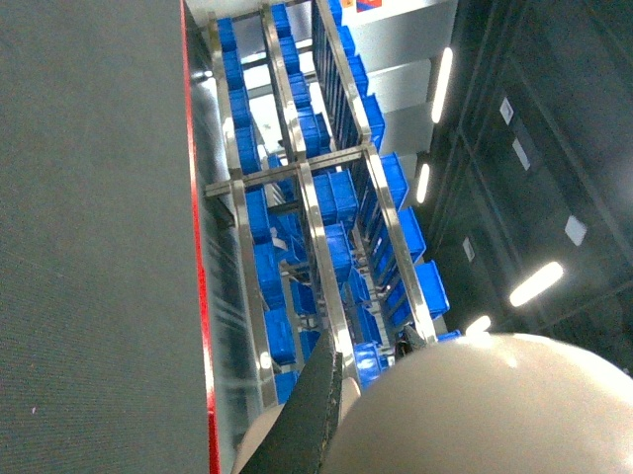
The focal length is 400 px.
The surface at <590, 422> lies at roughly 6.5 centimetres from the camera.
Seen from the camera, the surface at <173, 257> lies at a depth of 52.2 centimetres.
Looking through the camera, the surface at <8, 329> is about 25.2 centimetres away.
